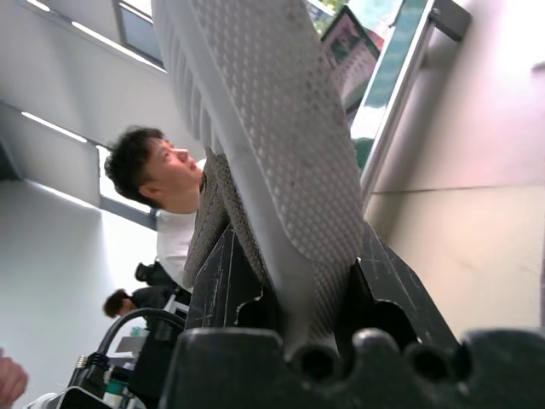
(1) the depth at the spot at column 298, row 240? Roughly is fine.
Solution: I'd estimate 0.06 m.
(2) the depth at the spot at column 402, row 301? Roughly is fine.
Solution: I'd estimate 0.06 m.
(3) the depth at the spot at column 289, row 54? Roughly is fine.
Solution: I'd estimate 0.07 m.
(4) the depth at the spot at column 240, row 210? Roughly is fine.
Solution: I'd estimate 0.07 m.
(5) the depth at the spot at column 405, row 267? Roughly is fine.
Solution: I'd estimate 0.07 m.
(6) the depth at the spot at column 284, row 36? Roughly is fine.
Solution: I'd estimate 0.07 m.
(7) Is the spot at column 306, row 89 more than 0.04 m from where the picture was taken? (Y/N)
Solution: Y.
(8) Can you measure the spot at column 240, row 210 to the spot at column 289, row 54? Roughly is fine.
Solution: I get 0.03 m.
